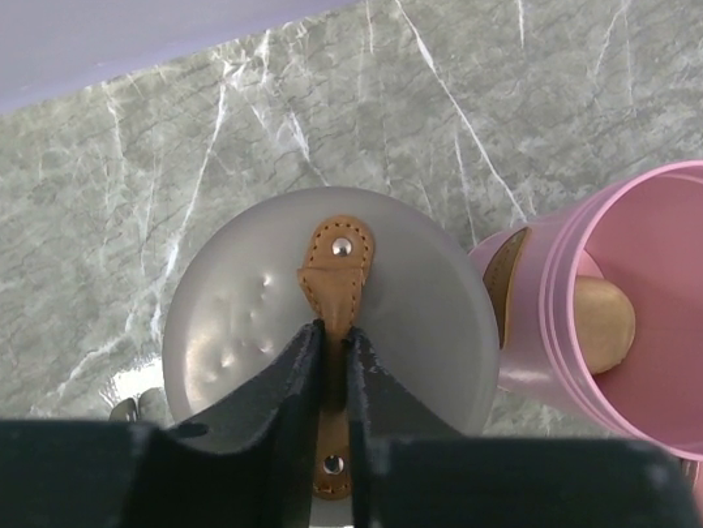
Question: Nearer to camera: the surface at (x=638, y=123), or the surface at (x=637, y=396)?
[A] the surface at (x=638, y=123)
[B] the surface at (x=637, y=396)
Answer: [B] the surface at (x=637, y=396)

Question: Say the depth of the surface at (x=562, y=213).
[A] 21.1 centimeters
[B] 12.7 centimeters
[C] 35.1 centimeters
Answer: [A] 21.1 centimeters

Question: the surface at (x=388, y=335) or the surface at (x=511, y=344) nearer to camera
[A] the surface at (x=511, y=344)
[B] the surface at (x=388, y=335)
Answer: [B] the surface at (x=388, y=335)

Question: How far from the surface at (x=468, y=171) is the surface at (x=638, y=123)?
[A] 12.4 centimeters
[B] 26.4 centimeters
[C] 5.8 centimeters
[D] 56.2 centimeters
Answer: [A] 12.4 centimeters

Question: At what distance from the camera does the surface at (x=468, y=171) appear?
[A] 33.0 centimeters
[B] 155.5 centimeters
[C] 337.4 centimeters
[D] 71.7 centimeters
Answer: [A] 33.0 centimeters

